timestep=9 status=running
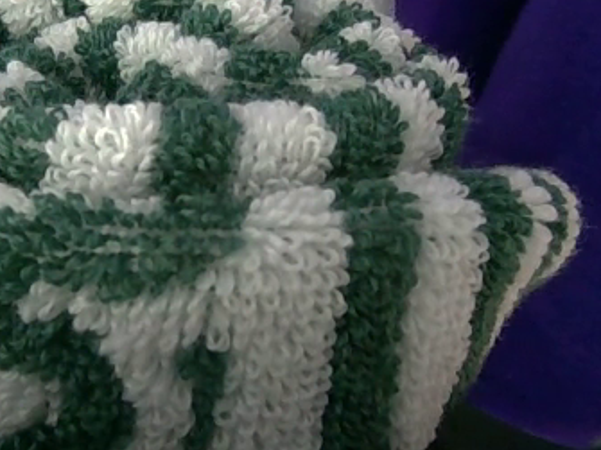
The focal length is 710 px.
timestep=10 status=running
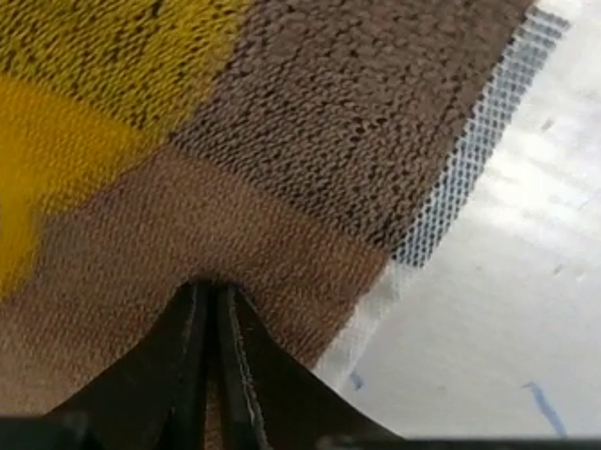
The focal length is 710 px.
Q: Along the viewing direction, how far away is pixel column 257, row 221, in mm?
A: ~138 millimetres
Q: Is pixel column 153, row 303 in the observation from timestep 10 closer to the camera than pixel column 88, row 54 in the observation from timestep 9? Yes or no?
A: No
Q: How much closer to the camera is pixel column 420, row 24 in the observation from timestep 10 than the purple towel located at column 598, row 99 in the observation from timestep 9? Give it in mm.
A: 42 millimetres
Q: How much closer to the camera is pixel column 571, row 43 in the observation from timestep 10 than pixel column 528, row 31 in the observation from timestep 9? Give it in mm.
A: 54 millimetres
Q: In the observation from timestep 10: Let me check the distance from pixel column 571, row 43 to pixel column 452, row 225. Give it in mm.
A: ~40 millimetres
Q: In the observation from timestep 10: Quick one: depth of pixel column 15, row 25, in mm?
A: ~119 millimetres
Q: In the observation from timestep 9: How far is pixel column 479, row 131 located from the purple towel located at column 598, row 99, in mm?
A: ~35 millimetres
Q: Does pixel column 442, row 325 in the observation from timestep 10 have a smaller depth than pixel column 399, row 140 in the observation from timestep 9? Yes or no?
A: No
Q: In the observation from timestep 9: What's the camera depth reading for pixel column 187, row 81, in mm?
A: ~80 millimetres
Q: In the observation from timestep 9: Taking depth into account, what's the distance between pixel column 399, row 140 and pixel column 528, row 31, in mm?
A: ~126 millimetres
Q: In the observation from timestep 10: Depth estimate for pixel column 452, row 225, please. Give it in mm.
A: ~147 millimetres
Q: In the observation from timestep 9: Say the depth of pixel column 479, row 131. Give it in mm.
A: ~195 millimetres
